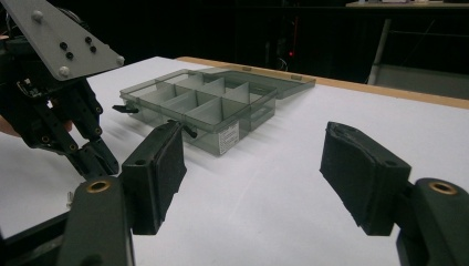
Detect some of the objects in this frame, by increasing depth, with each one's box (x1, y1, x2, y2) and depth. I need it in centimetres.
1. small metal screw: [31, 10, 43, 23]; 15.5 cm
2. small metal screw: [59, 66, 70, 78]; 16.7 cm
3. clear plastic compartment box: [121, 69, 315, 156]; 31.8 cm

